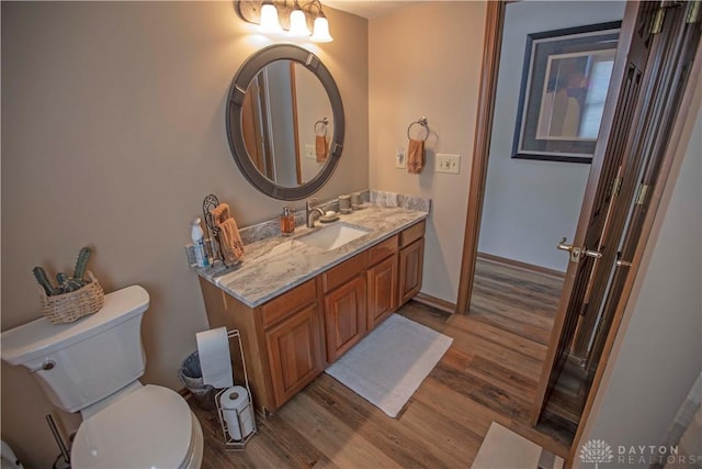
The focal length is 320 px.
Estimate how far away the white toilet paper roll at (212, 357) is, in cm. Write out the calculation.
Endpoints: (211, 329), (218, 389)
Actual size ≈ 28.1 cm
Size in pixels = sqrt((218 - 211)^2 + (389 - 329)^2) = 60 px
Depth = focal length * actual size / size in pixels = 320 * 28.1 / 60 = 149.9 cm
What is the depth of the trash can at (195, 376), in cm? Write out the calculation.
Endpoints: (187, 355), (212, 409)
Actual size ≈ 32.5 cm
Size in pixels = sqrt((212 - 187)^2 + (409 - 355)^2) = 60 px
Depth = focal length * actual size / size in pixels = 320 * 32.5 / 60 = 173.3 cm
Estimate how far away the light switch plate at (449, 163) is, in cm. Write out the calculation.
Endpoints: (434, 163), (460, 163)
Actual size ≈ 18.0 cm
Size in pixels = 460 - 434 = 26 px
Depth = focal length * actual size / size in pixels = 320 * 18.0 / 26 = 221.5 cm
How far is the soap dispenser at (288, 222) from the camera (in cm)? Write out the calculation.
Endpoints: (287, 206), (288, 235)
Actual size ≈ 18.5 cm
Size in pixels = sqrt((288 - 287)^2 + (235 - 206)^2) = 29 px
Depth = focal length * actual size / size in pixels = 320 * 18.5 / 29 = 204.1 cm
